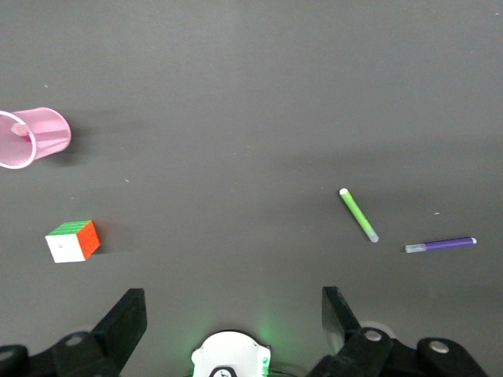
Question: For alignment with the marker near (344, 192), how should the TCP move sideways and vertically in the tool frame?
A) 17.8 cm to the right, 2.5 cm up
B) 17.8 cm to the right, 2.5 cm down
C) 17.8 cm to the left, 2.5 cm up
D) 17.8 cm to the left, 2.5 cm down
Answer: A

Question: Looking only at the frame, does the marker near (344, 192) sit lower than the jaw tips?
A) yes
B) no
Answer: B

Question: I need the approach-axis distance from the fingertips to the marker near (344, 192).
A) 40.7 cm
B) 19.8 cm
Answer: A

